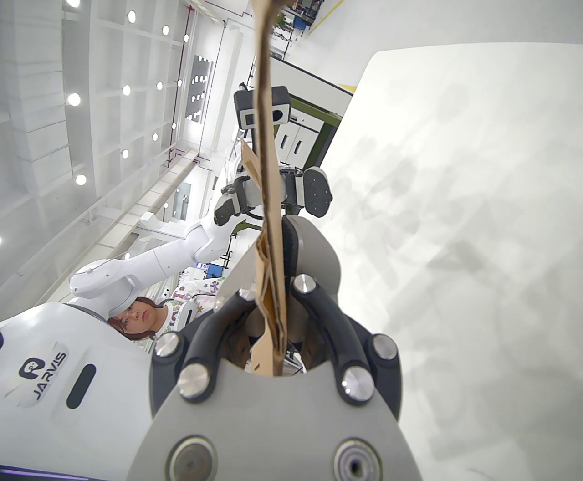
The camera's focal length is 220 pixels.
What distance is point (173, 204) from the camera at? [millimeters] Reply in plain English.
From the viewpoint of this photo, point (173, 204) is 6052 mm away.
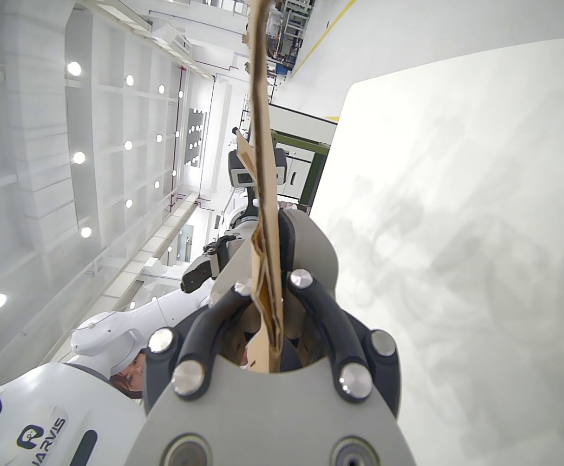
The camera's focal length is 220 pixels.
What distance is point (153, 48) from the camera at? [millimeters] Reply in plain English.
From the viewpoint of this photo, point (153, 48) is 4812 mm away.
